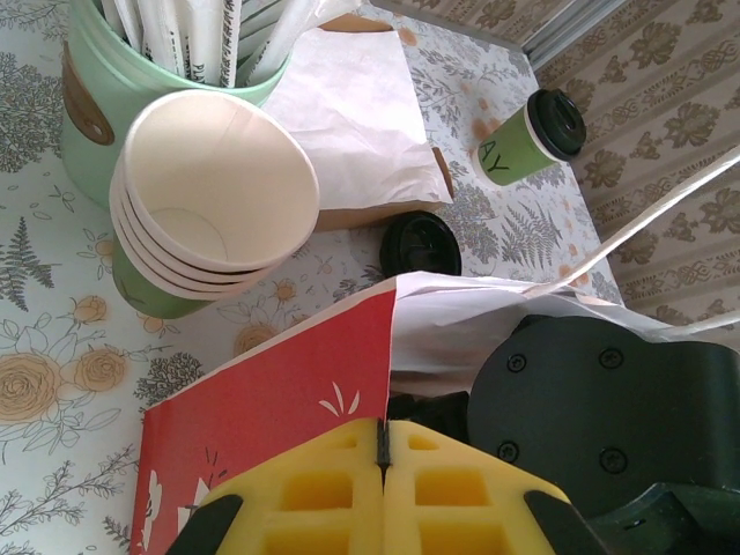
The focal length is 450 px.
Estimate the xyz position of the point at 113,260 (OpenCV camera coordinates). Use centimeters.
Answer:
(-17.0, -1.1, 29.2)

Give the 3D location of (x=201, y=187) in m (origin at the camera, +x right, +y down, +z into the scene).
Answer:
(-0.102, -0.054, 0.266)

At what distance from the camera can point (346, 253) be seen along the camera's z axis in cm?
42.5

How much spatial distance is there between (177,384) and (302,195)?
170 mm

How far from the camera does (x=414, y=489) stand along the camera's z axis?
0.220 ft

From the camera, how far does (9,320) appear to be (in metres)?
0.266

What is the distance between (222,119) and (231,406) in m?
0.136

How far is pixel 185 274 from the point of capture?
206 mm

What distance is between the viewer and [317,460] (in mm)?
74

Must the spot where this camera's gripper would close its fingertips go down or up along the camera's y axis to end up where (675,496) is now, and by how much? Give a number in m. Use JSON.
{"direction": "down", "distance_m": 0.020}

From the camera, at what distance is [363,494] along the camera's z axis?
0.064 meters

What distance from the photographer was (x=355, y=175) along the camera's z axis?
0.392 metres

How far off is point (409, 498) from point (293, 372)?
8.7cm

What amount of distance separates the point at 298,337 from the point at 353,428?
64 millimetres

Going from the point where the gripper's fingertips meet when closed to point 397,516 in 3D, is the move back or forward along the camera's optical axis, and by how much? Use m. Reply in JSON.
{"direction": "back", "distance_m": 0.035}

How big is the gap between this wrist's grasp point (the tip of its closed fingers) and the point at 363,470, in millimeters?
24

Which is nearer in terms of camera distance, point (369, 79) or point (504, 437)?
point (504, 437)

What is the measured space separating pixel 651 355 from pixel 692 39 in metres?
0.765

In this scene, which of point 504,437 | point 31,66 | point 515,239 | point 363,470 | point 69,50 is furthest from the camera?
point 515,239

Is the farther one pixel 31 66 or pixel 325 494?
pixel 31 66

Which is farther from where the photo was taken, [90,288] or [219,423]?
[90,288]

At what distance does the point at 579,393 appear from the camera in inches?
4.85

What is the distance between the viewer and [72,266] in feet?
0.960

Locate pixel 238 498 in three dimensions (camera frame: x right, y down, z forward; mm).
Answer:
(-19, 31, 63)

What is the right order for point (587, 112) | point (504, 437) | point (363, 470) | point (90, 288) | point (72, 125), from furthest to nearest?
point (587, 112) > point (90, 288) > point (72, 125) > point (504, 437) > point (363, 470)

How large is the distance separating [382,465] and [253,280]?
0.163 metres

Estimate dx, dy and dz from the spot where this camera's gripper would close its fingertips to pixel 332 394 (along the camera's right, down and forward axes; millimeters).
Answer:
(-14, -1, 34)
